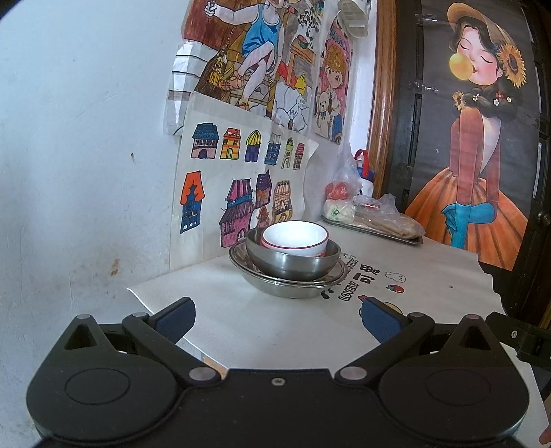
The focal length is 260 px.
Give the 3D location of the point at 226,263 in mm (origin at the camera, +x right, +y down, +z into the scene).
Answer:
(-76, 37, 380)

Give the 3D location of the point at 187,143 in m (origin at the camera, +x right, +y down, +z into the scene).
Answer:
(-0.111, -0.117, 0.291)

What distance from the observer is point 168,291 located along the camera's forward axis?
0.284 m

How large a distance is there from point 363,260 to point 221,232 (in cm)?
27.6

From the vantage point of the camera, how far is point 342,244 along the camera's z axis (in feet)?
1.867

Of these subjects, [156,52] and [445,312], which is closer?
[156,52]

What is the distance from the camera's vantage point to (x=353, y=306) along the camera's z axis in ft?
1.038

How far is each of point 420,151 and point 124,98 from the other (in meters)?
1.065

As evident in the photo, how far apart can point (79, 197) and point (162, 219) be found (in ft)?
0.378

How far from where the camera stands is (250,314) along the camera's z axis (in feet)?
0.898

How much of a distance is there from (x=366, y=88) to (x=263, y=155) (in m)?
0.623

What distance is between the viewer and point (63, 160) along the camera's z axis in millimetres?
168

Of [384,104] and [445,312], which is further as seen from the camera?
[384,104]

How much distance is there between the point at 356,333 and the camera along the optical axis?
26.0 centimetres

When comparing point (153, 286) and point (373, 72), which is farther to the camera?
point (373, 72)

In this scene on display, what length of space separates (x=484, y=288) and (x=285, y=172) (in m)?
0.497

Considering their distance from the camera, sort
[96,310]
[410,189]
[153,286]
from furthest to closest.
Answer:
[410,189]
[153,286]
[96,310]

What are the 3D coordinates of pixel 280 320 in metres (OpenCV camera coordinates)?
(0.003, 0.089, 0.270)

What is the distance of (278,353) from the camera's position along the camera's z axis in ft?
0.725

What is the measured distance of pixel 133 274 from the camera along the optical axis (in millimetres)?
273

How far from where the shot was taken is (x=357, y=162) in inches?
30.35

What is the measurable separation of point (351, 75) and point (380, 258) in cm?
63.1

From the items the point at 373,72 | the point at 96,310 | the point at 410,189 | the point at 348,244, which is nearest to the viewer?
the point at 96,310
